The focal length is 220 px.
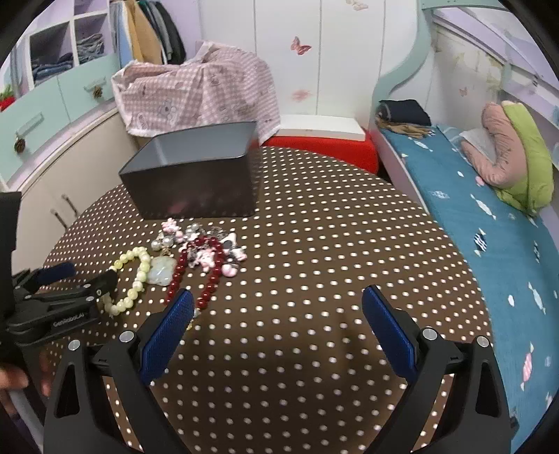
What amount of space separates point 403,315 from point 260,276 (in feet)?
0.387

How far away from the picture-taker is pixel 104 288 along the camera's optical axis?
14.1 cm

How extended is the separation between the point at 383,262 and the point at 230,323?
0.456ft

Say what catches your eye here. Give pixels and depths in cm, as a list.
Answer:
- open dark box [196, 171]: 17.9 cm

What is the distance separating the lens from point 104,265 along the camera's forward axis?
0.604 ft

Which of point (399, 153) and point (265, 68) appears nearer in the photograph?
point (399, 153)

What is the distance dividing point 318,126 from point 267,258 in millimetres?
1201

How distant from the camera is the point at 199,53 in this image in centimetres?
91.5

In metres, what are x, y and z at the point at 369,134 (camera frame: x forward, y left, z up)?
(1.310, -0.663, 0.694)

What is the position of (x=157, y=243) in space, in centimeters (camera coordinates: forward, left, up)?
(19.2, 11.8, -1.0)

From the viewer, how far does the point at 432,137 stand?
3.431ft

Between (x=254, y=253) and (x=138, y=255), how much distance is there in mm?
120

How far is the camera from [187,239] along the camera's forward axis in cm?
19.8

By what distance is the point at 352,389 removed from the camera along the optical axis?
10.9 cm

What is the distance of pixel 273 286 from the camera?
167 millimetres

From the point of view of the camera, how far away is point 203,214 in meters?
0.219

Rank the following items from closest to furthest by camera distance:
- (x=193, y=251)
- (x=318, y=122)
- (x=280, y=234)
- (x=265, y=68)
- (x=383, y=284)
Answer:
(x=383, y=284) < (x=193, y=251) < (x=280, y=234) < (x=265, y=68) < (x=318, y=122)

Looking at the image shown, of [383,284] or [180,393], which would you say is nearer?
[180,393]
